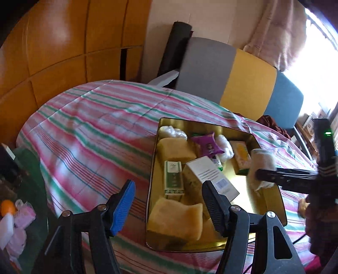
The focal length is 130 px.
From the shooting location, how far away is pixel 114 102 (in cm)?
42.6

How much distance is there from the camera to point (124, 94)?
479mm

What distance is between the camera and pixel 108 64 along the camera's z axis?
2.503ft

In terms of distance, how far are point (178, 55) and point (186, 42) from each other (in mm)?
138

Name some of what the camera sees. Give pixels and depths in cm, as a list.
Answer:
- gold metal tray (272, 202): 20.6 cm
- striped cloth (95, 131): 31.3 cm
- purple packet (208, 145): 26.8 cm
- sock (262, 164): 18.4 cm
- white box (213, 177): 20.2 cm
- green box (173, 177): 21.8 cm

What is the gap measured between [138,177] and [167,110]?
0.868 feet

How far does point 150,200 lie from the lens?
180 millimetres

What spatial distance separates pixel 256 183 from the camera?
184 millimetres

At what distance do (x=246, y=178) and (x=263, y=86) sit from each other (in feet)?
2.89

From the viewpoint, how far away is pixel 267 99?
2.439ft

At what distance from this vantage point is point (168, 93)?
1.653 feet

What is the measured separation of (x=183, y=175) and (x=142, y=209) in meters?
0.09

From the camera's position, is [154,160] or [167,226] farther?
[154,160]

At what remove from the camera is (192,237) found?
13.3cm

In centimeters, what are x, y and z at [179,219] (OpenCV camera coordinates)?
(1.5, 9.6, 15.5)

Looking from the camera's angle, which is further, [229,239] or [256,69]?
[256,69]

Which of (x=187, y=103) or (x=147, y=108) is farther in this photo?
(x=187, y=103)

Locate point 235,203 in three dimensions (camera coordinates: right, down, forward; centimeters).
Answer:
(14.3, 11.8, 23.0)
